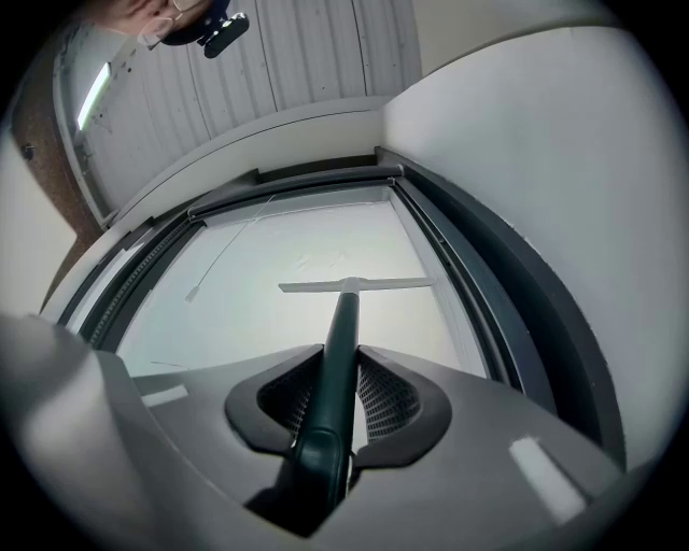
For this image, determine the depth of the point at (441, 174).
30.8 cm
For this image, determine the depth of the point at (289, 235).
41.9 cm
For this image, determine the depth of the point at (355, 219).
43.3 cm
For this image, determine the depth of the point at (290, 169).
103.6 cm
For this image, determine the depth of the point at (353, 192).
46.6 cm
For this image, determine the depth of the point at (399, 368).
6.8 cm
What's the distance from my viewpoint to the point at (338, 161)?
99.5 cm
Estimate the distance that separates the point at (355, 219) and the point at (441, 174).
24.2 cm
